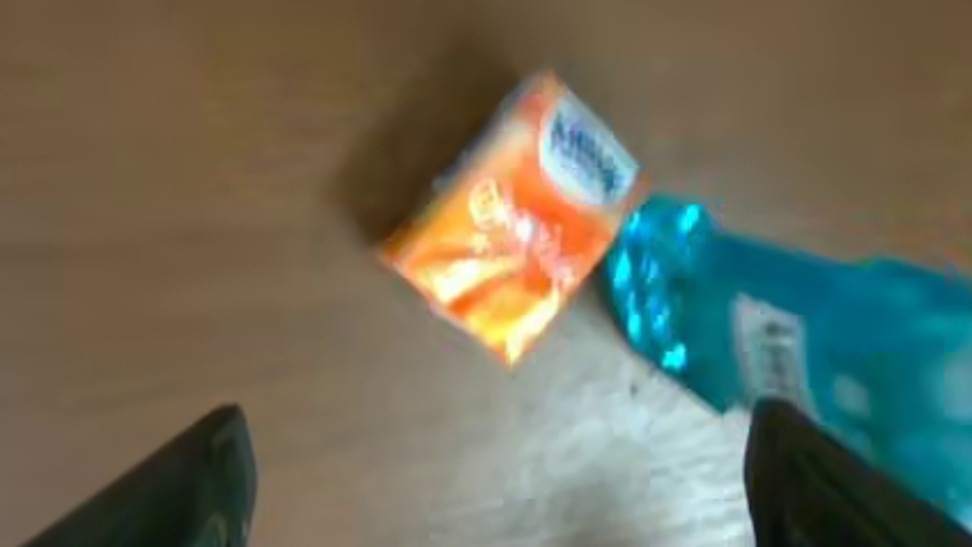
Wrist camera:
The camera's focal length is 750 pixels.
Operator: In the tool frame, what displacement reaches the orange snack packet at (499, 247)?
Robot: 1 millimeter left, 43 millimeters down, 119 millimeters forward
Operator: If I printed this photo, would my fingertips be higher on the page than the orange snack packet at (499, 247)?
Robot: Nope
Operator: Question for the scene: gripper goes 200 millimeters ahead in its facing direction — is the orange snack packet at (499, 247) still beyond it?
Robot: Nope
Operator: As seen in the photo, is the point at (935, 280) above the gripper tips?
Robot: Yep
